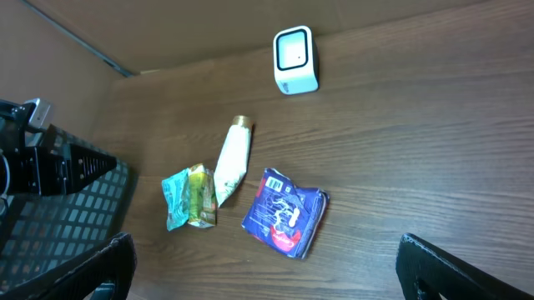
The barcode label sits 41 cm from the gripper's fingertips.
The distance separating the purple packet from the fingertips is 38 cm.
